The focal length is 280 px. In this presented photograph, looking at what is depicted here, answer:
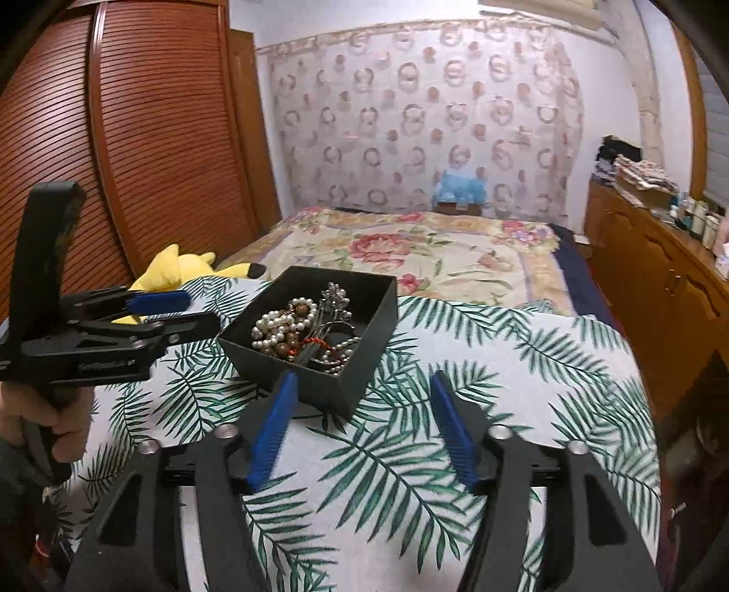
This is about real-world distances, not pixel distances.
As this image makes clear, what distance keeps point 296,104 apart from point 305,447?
7.641 feet

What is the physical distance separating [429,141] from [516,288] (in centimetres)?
140.3

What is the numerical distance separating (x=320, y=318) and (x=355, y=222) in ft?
3.880

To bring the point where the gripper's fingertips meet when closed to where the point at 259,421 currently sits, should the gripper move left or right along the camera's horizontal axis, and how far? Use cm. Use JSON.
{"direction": "left", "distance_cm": 3.2}

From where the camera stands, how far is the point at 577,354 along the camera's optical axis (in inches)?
8.80

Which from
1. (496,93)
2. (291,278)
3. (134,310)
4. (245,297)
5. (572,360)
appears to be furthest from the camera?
(496,93)

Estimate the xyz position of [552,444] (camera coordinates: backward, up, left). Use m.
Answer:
(-0.162, -0.107, -0.147)

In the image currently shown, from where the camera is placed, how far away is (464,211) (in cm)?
164.4

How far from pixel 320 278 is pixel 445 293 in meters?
0.587

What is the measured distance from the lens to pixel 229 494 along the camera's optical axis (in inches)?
1.91

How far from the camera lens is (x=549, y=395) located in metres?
0.197

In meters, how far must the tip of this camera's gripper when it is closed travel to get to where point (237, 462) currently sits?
0.077

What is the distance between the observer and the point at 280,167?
6.919 feet

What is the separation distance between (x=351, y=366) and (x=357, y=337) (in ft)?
0.284

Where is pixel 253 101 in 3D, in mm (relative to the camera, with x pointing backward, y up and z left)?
(-1640, 1611, 862)

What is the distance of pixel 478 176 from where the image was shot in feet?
5.578

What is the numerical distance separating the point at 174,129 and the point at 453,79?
1.675 metres

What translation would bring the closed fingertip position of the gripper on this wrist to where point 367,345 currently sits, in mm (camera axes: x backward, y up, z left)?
(-89, 6, -2)

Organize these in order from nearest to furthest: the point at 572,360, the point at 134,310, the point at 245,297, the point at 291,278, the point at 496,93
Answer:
the point at 134,310, the point at 572,360, the point at 291,278, the point at 245,297, the point at 496,93

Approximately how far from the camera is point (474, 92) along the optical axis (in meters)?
1.346

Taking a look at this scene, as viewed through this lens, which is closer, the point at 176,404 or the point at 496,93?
the point at 176,404

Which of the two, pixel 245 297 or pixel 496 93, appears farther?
pixel 496 93

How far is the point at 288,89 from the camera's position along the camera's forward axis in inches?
65.12

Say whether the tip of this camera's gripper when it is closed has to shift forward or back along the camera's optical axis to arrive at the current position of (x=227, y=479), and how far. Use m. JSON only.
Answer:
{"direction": "back", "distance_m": 0.076}

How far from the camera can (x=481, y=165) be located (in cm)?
164.5

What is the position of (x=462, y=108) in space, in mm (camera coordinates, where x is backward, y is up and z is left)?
(-1450, 1331, -663)

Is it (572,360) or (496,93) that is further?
(496,93)
